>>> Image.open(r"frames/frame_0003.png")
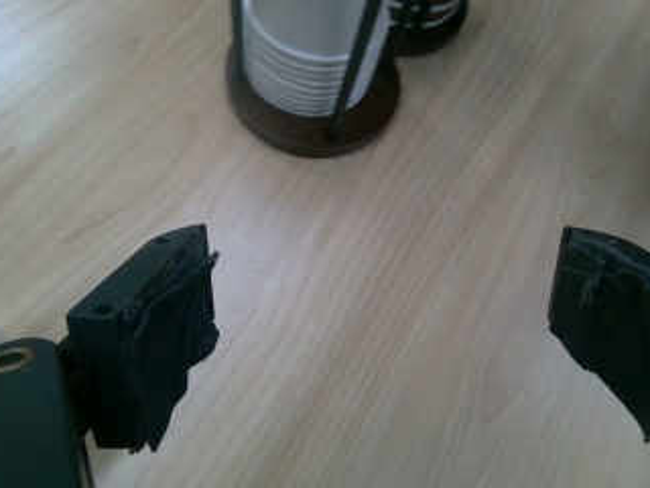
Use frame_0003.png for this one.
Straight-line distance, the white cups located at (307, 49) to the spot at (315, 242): 97 millimetres.
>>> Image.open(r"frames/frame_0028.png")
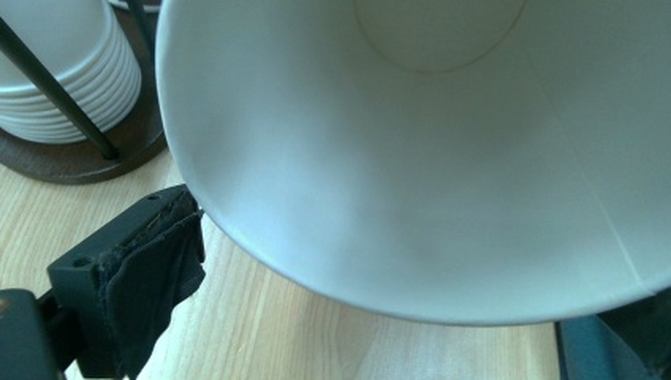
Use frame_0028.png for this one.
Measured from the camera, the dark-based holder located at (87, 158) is 179 millimetres away.
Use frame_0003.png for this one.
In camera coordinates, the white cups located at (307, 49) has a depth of 212 millimetres.
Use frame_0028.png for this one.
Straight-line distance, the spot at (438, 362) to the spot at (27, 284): 213 millimetres.
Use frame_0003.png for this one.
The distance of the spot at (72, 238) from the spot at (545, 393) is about 256 millimetres.
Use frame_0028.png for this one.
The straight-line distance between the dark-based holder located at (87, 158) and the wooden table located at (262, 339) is 131 millimetres.
